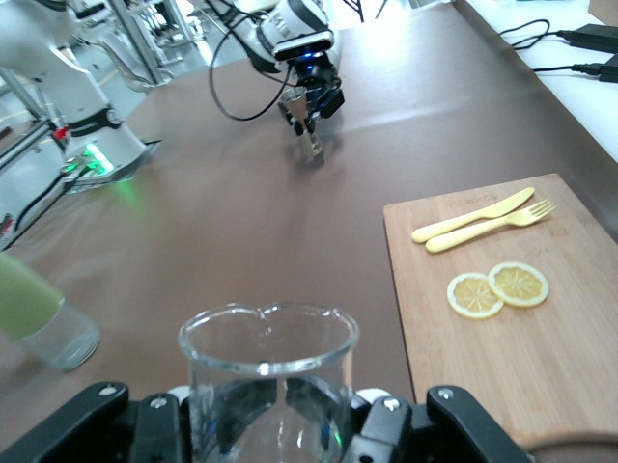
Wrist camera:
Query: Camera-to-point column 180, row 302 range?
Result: 55.0 cm.
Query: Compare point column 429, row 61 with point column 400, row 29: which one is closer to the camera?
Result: Point column 429, row 61.
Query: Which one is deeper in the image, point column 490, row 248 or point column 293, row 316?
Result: Point column 490, row 248.
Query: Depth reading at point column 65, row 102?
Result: 83.9 cm.
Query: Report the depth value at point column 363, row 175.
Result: 65.7 cm.
